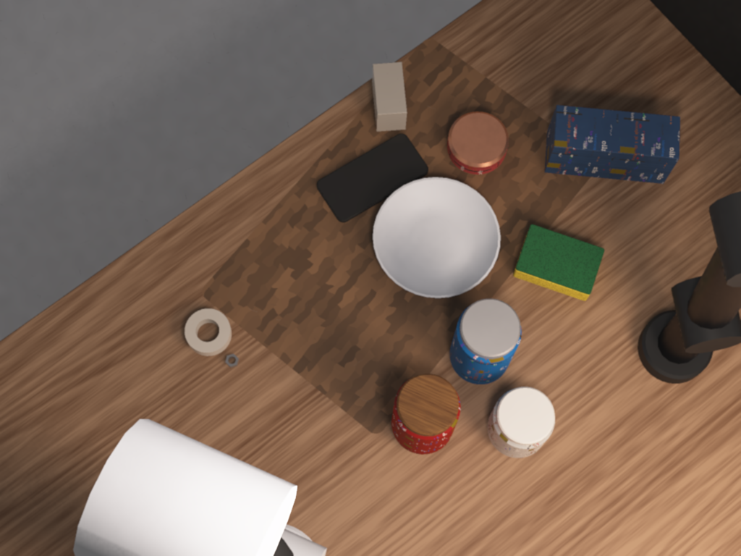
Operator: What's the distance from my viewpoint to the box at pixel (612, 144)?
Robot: Approx. 6 ft.
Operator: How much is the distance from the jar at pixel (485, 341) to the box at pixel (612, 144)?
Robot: Approx. 1 ft.
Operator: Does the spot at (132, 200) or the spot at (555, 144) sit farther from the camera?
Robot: The spot at (132, 200).
